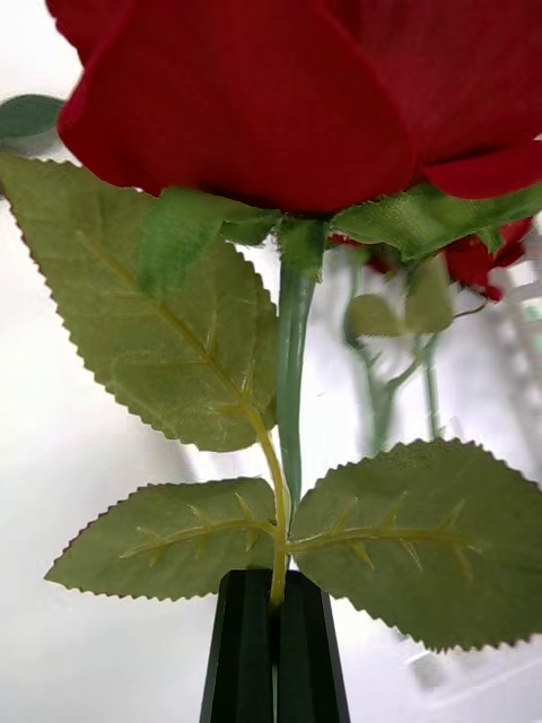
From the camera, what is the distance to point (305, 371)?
12.16 inches

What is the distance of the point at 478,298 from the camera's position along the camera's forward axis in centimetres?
31.2

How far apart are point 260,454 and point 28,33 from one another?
1.136 ft

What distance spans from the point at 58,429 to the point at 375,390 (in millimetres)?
227

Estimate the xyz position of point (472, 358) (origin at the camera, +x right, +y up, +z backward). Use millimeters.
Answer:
(147, 3, -313)

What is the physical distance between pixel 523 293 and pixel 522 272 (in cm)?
1.4

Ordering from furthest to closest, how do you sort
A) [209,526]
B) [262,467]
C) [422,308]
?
[262,467] → [422,308] → [209,526]

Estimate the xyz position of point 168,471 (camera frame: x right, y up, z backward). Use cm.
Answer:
(-6.9, -7.8, -31.7)

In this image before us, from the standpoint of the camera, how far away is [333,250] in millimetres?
311

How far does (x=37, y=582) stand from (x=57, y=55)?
38.0cm

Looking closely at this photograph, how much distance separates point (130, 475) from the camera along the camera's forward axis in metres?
0.316

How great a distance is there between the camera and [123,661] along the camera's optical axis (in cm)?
31.4

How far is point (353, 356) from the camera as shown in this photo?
1.020ft

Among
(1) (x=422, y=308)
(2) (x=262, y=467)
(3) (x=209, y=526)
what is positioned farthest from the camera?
(2) (x=262, y=467)

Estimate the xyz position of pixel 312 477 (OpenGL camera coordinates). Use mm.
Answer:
(33, -79, -309)

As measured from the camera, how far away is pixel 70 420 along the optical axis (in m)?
0.316

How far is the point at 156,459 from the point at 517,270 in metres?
0.281

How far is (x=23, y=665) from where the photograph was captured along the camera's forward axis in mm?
312

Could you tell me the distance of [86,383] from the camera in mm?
316

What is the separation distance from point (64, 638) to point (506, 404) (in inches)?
14.02

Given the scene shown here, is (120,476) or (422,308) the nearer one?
(422,308)

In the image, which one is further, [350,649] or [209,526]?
[350,649]

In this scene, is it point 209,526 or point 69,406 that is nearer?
point 209,526
